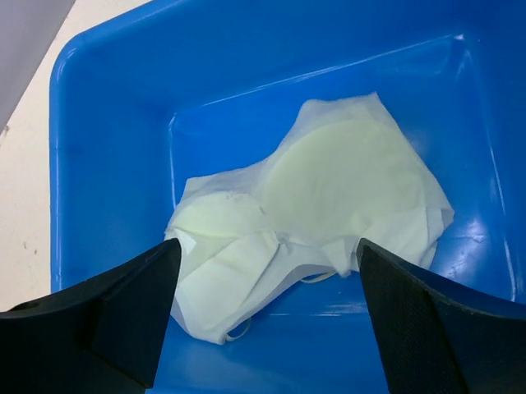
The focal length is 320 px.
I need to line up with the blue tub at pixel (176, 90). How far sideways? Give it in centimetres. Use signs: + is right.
-9.7
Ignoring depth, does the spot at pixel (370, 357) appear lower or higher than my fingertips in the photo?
lower
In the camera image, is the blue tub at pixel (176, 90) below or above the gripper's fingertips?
above
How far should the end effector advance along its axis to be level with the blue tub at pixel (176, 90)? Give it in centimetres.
22.6
